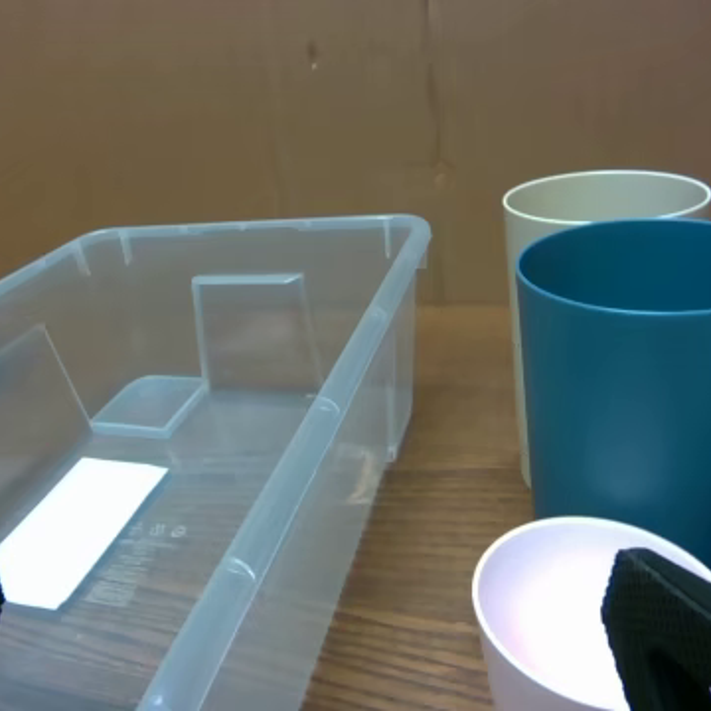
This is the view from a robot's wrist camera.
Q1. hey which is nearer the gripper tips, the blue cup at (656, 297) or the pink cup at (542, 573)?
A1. the pink cup

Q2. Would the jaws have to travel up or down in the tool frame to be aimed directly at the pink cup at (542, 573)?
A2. down

